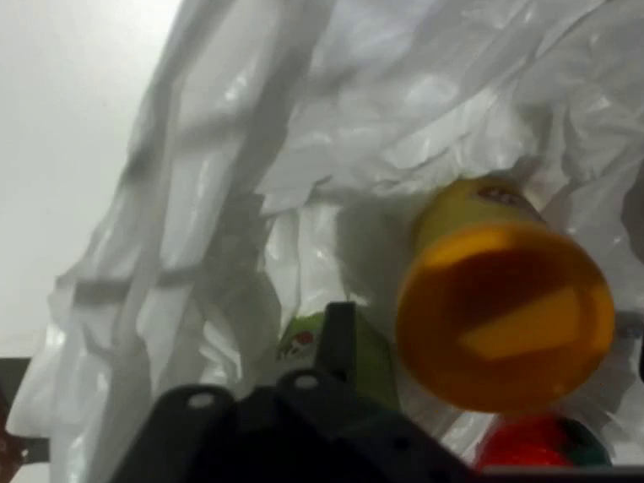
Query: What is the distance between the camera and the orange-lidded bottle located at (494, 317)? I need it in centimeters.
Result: 14.1
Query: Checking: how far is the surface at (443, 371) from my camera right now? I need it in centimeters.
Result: 14.7
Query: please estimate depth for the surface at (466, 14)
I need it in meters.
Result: 0.150
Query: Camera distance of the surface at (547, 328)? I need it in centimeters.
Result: 14.0
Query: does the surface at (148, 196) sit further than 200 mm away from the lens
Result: nope
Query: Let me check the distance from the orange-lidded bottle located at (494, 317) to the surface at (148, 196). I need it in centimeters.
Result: 8.1
